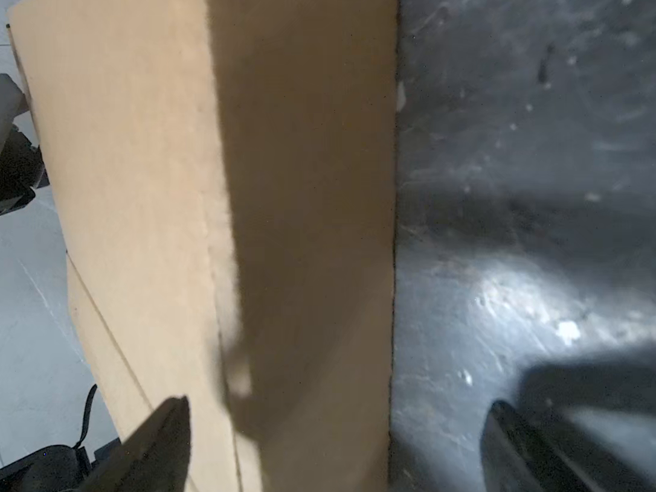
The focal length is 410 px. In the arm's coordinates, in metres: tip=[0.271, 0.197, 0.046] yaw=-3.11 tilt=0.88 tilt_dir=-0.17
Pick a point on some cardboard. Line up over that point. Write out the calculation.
Cardboard: pixel (206, 47)
Spot straight below the gripper: (426, 349)
Gap right in the picture ≈ -0.012 m
Gap up in the picture ≈ 0.077 m
Picture right, in the arm's axes = (cos(yaw), sin(yaw)) = (cos(-3.11), sin(-3.11)) = (-1.000, -0.032)
Picture up, in the arm's axes = (-sin(yaw), cos(yaw)) = (0.032, -1.000)
Move = gap right · picture right + gap up · picture up = -0.012 · (-1.000, -0.032) + 0.077 · (0.032, -1.000) = (0.014, -0.077) m
Target = tip + move = (0.271, 0.197) + (0.014, -0.077) = (0.285, 0.120) m
Length of the move = √(0.014² + (-0.077)²) = 0.078 m
Lined up already (within 0.02 m)? 0.078 ≥ 0.02, so no
